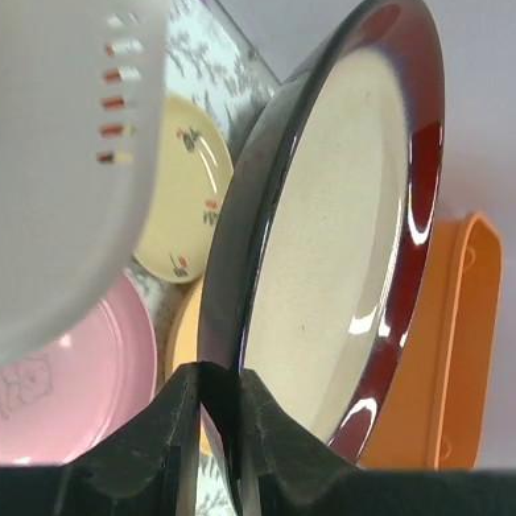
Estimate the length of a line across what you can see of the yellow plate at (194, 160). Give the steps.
Real size ≈ 15.4 cm
Opposite edges: (169, 281), (203, 112)
Size in the image = sqrt((203 - 169)^2 + (281 - 112)^2) = 172 px
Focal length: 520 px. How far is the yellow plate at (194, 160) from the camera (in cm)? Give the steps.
Depth = focal length * real size / size in the image = 520 * 15.4 / 172 = 46.6 cm
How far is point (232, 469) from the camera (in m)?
0.133
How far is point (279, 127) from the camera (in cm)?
12.8
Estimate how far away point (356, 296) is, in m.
0.249
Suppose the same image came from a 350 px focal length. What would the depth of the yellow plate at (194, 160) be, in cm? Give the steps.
Depth = focal length * real size / size in the image = 350 * 15.4 / 172 = 31.3 cm
